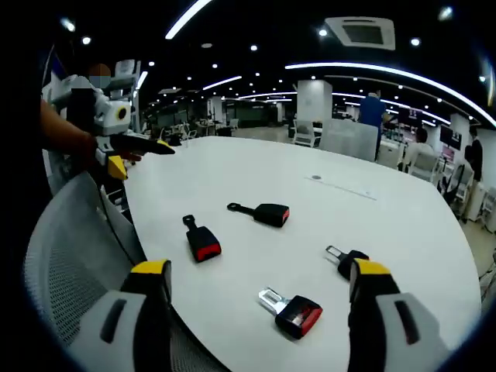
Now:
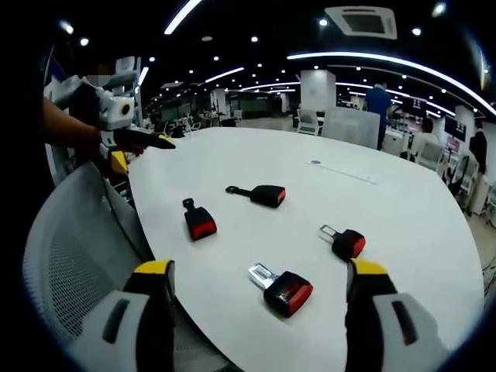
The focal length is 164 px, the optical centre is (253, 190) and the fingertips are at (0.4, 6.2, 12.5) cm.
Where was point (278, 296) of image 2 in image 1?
[291, 321]
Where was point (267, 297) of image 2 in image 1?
[279, 321]
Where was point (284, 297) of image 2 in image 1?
[297, 321]
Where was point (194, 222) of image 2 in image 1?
[198, 242]
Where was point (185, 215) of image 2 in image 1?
[187, 234]
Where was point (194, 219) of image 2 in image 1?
[197, 240]
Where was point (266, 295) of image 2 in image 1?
[278, 320]
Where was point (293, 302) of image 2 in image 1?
[305, 325]
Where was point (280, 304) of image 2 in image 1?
[293, 328]
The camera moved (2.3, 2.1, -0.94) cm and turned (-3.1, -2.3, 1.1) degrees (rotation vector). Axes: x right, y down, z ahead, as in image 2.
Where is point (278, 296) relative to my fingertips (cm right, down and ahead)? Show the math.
Same point in image 1: (291, 321)
Lens distortion: too large to triangulate
Depth by eye ≈ 15.5 cm
Right of the camera ≈ 2.9 cm
Down from the camera ≈ 12.1 cm
Offset = (right, down, depth) - fingertips = (2.9, 12.1, 15.5) - (0.4, 6.2, 12.5) = (2.5, 5.9, 3.0) cm
Would closing now pinch that exact spot? no
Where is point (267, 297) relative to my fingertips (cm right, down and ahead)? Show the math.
Same point in image 1: (279, 321)
Lens distortion: too large to triangulate
Depth by eye ≈ 16.3 cm
Right of the camera ≈ 1.7 cm
Down from the camera ≈ 12.7 cm
Offset = (right, down, depth) - fingertips = (1.7, 12.7, 16.3) - (0.4, 6.2, 12.5) = (1.3, 6.5, 3.8) cm
Would closing now pinch that exact spot? no
